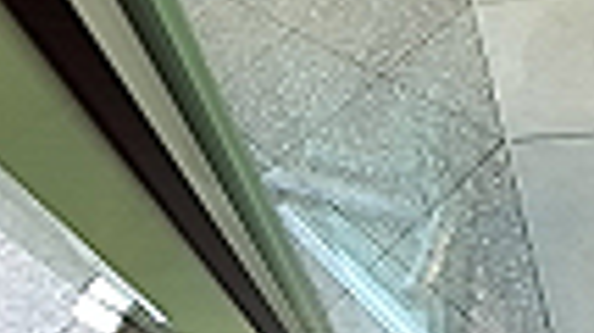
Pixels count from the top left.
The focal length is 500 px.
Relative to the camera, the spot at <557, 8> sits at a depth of 1.39 m.
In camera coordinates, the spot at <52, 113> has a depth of 0.18 m.
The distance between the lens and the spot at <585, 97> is 1.32 m.
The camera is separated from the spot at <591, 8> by 1.37 m.
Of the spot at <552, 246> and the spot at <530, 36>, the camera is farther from the spot at <530, 36>.
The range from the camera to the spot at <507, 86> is 1.32 m.
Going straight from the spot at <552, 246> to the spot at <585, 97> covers 0.46 m.
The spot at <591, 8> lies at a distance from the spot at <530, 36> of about 0.20 m.
